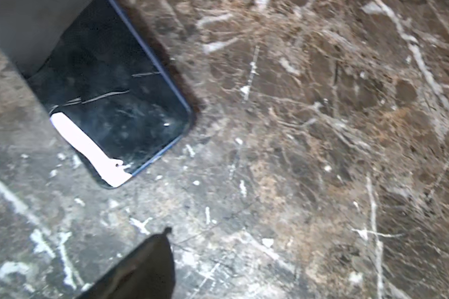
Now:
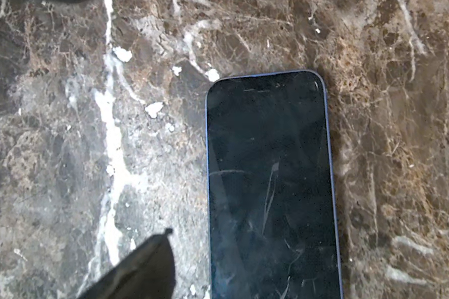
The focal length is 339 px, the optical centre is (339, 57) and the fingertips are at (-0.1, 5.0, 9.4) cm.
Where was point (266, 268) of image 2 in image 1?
[101, 100]
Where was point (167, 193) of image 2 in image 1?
out of view
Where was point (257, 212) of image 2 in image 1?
[69, 68]
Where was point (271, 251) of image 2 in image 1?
[97, 87]
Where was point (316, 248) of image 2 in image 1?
[130, 63]
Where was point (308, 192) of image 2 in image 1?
[104, 29]
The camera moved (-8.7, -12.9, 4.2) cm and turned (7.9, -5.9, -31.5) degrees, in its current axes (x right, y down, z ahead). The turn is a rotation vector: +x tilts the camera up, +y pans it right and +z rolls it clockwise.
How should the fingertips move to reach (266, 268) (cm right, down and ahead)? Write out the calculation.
Match in image 1: (101, 100)
Lens distortion: small
Without the rotation = (101, 100) rotated by (-7.9, 5.9, 31.5) degrees = (148, 27)
Parallax in y = 27 − 268 = -241 px
Pixels from centre = 27 − 57 = -30 px
Depth = (focal length × move down − pixels from centre × move ahead) / parallax = (339 × (-12.9) − (-30) × 4.2) / (-241) = (-4373.1 − (-126)) / (-241) = -4247.1 / (-241) = 17.6 cm
Right of the camera ≈ -3.8 cm
Down from the camera ≈ 10.3 cm
Offset = (right, down, depth) − fingertips = (-3.8, 10.3, 17.6) − (-0.1, 5.0, 9.4) = (-3.7, 5.3, 8.2) cm
Between the fingers? no
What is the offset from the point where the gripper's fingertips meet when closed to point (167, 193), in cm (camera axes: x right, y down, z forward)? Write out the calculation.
Match in image 1: out of view, so can't triangulate
Estimated depth ≈ 19.9 cm
Right of the camera ≈ -10.1 cm
Down from the camera ≈ 7.5 cm
Offset = (right, down, depth) − fingertips = (-10.1, 7.5, 19.9) − (-0.1, 5.0, 9.4) = (-10.0, 2.5, 10.5) cm
Between the fingers? no
